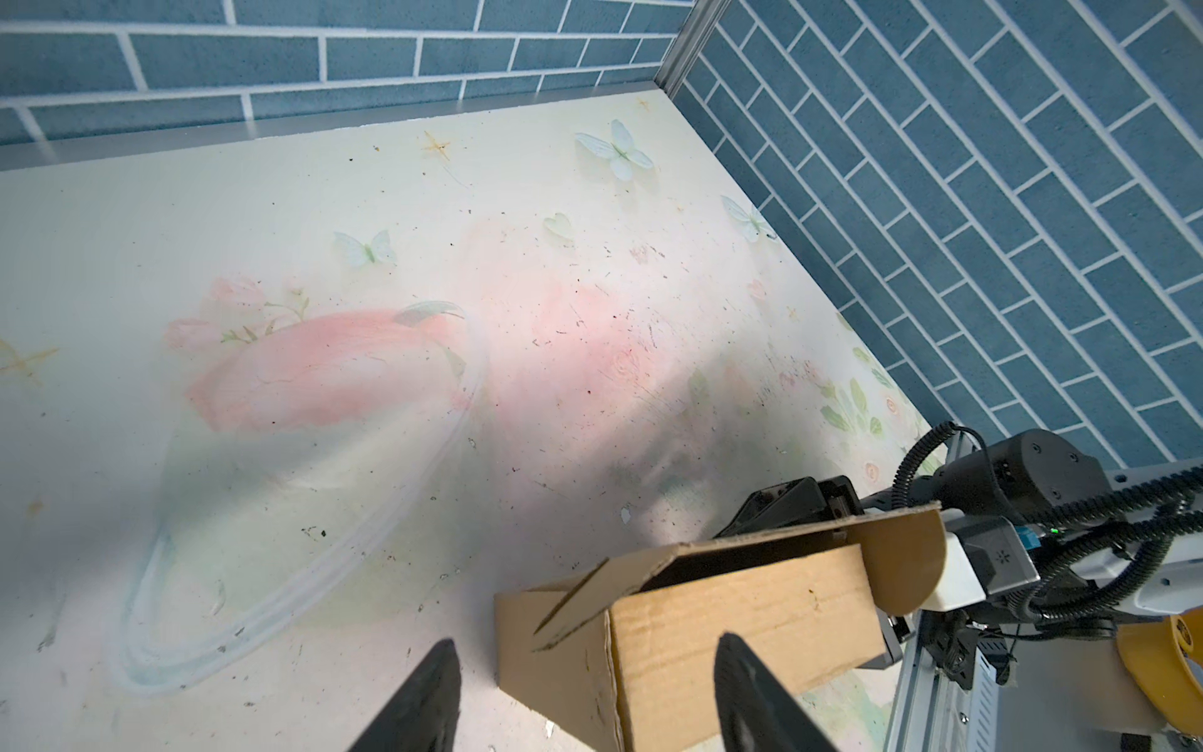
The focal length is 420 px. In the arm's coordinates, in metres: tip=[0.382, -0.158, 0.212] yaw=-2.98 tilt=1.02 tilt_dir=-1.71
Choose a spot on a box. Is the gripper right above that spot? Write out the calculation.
Box: pixel (608, 640)
Where the gripper would land: (433, 655)
Gap right in the picture: about 0.033 m
Gap up in the picture: about 0.004 m
Picture right, in the arm's axes = (cos(yaw), sin(yaw)) = (cos(-2.98), sin(-2.98)) = (-0.987, -0.161)
Picture up, in the arm's axes = (-sin(yaw), cos(yaw)) = (0.161, -0.987)
Move = gap right * picture right + gap up * picture up = 0.033 * (-0.987, -0.161) + 0.004 * (0.161, -0.987) = (-0.032, -0.009) m
Goal = tip + move = (0.382, -0.158) + (-0.032, -0.009) = (0.350, -0.167) m
Length of the move = sqrt((-0.032)^2 + (-0.009)^2) = 0.033 m
Lined up (within 0.02 m)? 0.033 >= 0.02, so no
